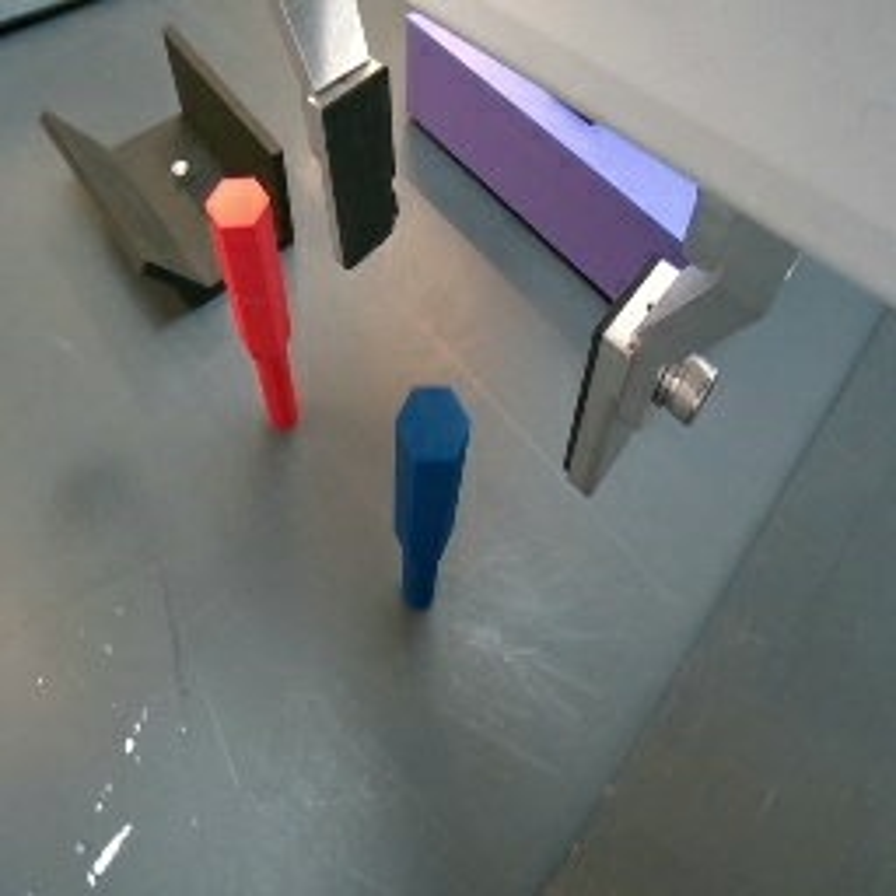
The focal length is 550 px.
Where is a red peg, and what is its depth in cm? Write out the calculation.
Pixel: (260, 299)
Endpoints: (233, 309), (284, 296)
Span in the image = √((284 - 233)² + (309 - 296)²) = 53 px
Physical span ≈ 2.0 cm
Depth = focal length × physical span / span in the image = 550 × 2.0 / 53 = 20.8 cm
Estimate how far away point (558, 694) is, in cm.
23.1
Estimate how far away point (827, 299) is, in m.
0.345
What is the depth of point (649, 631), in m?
0.246
